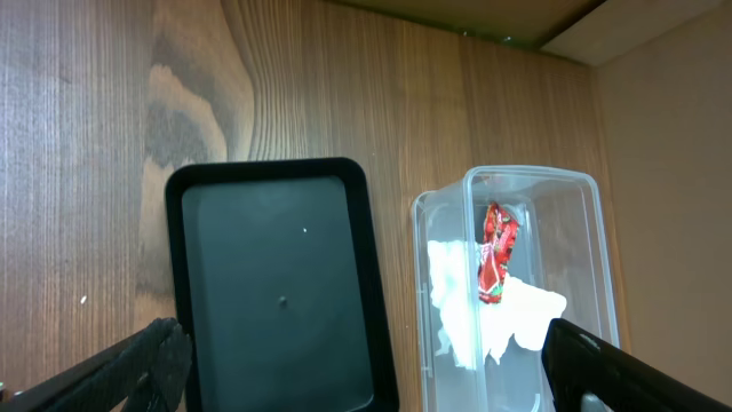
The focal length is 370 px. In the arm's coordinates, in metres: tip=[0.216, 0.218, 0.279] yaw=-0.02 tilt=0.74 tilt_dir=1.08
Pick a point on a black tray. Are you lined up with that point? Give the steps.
Black tray: pixel (278, 279)
Spot straight below the gripper: (250, 290)
Error right in the image ≈ 0.027 m
Error up in the image ≈ 0.011 m
Image right, in the arm's axes = (cos(yaw), sin(yaw)) = (cos(-0.02), sin(-0.02)) = (1.000, -0.020)
Image up, in the arm's axes = (-sin(yaw), cos(yaw)) = (0.020, 1.000)
Move = error right × image right + error up × image up = 0.027 × (1.000, -0.020) + 0.011 × (0.020, 1.000) = (0.027, 0.010) m
Goal = tip + move = (0.216, 0.218) + (0.027, 0.010) = (0.243, 0.228) m
Length of the move = √(0.027² + 0.010²) = 0.029 m
Lined up (within 0.02 m)? 0.029 ≥ 0.02, so no
